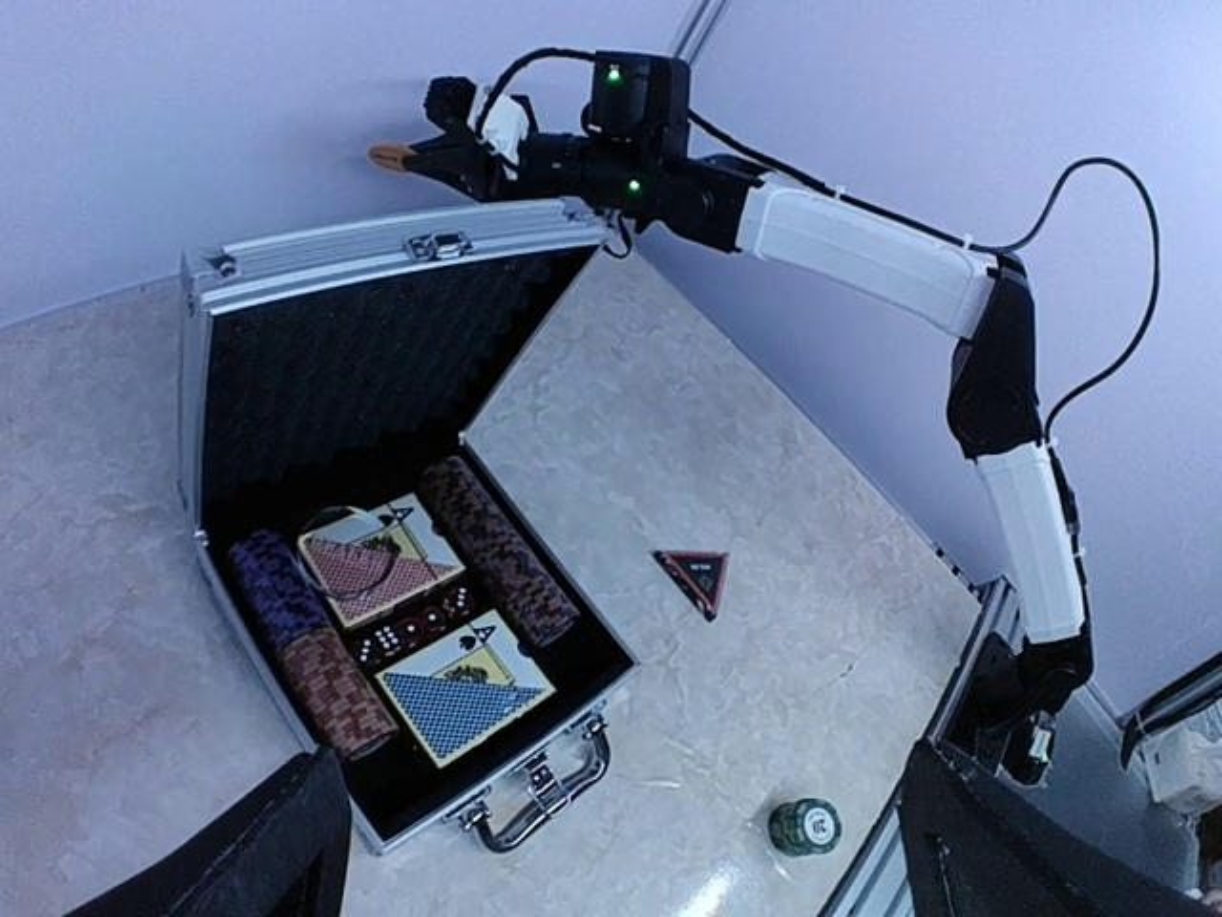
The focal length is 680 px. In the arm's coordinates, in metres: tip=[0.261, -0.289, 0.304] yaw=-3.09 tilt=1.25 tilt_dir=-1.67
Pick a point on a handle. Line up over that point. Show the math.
Handle: at (554, 793)
Spot straight below the gripper: (389, 912)
Error right in the image ≈ 0.086 m
Error up in the image ≈ 0.081 m
Image right, in the arm's axes = (cos(yaw), sin(yaw)) = (cos(-3.09), sin(-3.09)) = (-0.999, -0.052)
Image up, in the arm's axes = (-sin(yaw), cos(yaw)) = (0.052, -0.999)
Move = error right × image right + error up × image up = 0.086 × (-0.999, -0.052) + 0.081 × (0.052, -0.999) = (-0.082, -0.085) m
New position = tip + move = (0.261, -0.289) + (-0.082, -0.085) = (0.179, -0.374) m
Length of the move = √((-0.082)² + (-0.085)²) = 0.118 m
Lined up before moving (within 0.02 m)? 0.118 ≥ 0.02, so no
